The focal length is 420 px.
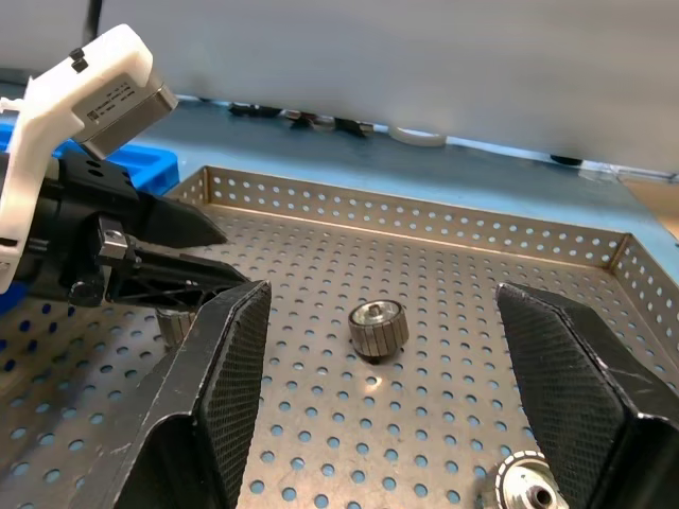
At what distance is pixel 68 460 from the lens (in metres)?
0.183

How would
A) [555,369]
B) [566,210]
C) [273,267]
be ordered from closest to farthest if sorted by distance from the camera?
[555,369]
[273,267]
[566,210]

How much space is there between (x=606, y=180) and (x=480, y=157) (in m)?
0.175

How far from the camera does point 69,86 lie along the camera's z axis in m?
0.148

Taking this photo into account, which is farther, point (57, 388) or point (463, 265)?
point (463, 265)

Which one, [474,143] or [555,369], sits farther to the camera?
[474,143]

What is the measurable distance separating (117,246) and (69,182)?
0.110 feet

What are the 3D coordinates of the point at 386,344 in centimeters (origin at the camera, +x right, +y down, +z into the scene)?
(3.0, 5.1, 24.6)

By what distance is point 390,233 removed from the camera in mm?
394

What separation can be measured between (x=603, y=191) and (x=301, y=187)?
0.414 metres

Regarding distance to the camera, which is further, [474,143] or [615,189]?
[474,143]

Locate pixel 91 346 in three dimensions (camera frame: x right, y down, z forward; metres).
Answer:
(-0.142, 0.051, 0.239)

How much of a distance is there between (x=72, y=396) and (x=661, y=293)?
400 mm

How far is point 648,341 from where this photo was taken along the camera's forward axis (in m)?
0.297

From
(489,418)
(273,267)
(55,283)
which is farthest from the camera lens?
(273,267)

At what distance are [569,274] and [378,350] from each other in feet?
0.732

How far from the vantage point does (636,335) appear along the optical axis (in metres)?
0.303

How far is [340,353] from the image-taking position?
0.257 m

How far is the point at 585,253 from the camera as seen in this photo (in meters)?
0.381

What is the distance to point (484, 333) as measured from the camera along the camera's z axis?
0.946 ft

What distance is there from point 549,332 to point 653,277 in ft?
1.079

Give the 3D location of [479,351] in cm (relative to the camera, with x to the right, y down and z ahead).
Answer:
(9.3, 6.1, 27.1)

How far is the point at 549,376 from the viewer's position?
7.8cm
